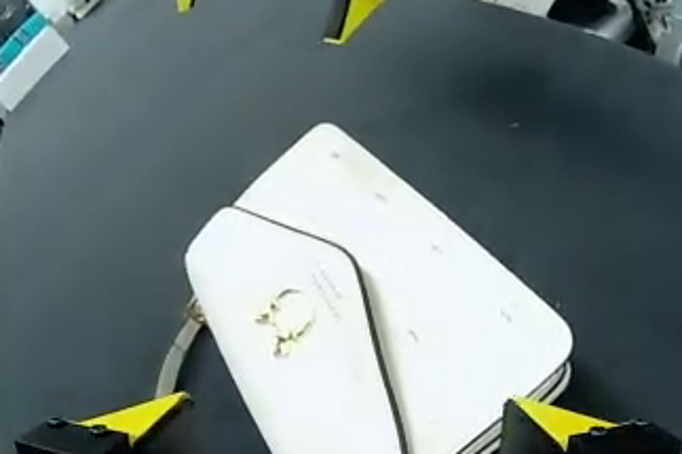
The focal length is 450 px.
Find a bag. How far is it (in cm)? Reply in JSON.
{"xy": [379, 319], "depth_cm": 19.8}
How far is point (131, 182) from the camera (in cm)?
45.8
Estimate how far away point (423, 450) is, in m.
0.160
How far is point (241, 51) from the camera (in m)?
0.520
